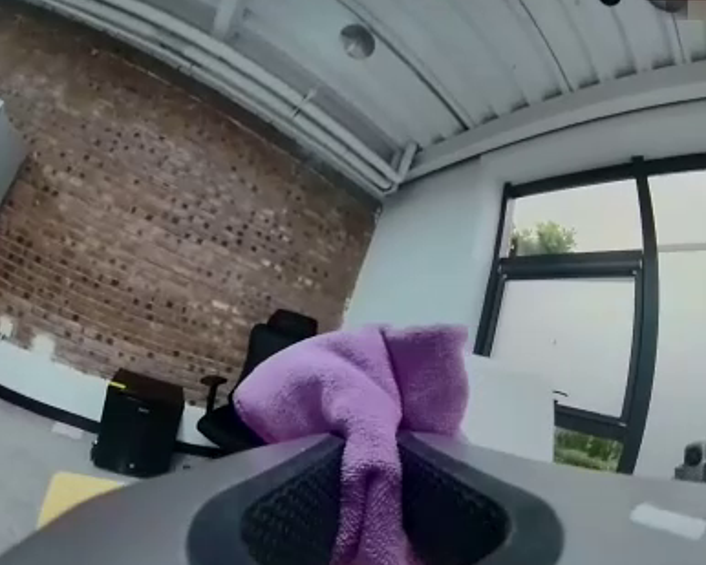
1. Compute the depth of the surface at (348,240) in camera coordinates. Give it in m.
2.426 metres
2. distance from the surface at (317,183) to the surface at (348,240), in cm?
55.5 centimetres
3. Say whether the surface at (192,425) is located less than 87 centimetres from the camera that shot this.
no
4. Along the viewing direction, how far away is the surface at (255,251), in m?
1.950 metres
